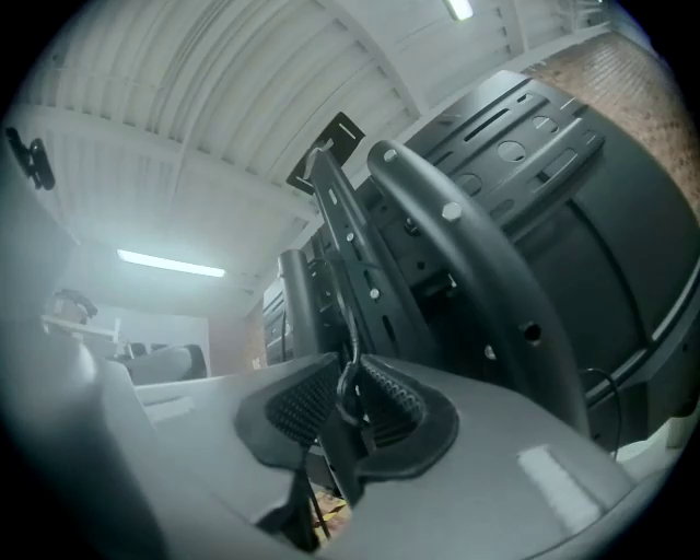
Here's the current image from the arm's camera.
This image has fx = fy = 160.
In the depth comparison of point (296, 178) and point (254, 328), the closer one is point (296, 178).
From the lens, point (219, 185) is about 1259 mm away.
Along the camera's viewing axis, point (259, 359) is 2142 mm out.
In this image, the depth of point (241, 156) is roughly 1158 mm.
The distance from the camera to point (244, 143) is 1076 mm.
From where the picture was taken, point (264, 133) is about 1082 mm away.
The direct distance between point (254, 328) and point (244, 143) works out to 2551 mm.
